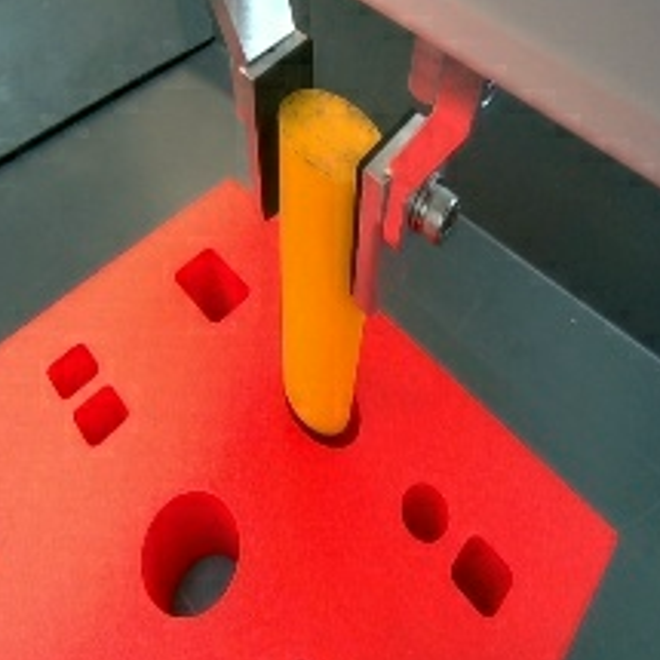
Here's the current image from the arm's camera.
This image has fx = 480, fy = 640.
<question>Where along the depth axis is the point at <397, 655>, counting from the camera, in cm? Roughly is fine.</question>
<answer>16 centimeters.</answer>
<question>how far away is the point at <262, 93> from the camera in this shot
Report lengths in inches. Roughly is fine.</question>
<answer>5 inches.</answer>
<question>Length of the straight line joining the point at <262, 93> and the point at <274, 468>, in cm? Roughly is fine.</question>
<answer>11 centimeters.</answer>
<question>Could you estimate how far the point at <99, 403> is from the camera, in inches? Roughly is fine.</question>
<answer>8 inches.</answer>
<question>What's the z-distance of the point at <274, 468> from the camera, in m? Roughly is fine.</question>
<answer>0.19 meters.</answer>
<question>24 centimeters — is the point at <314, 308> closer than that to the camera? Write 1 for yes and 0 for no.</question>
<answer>1</answer>
